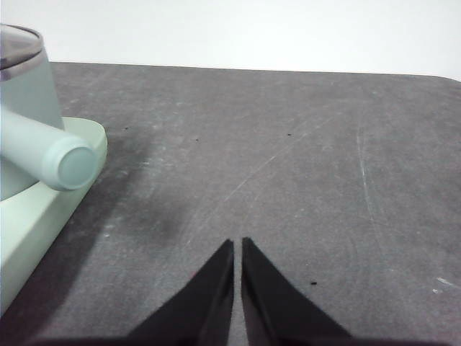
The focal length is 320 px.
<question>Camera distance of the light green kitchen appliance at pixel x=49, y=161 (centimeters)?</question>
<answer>16.6 centimeters</answer>
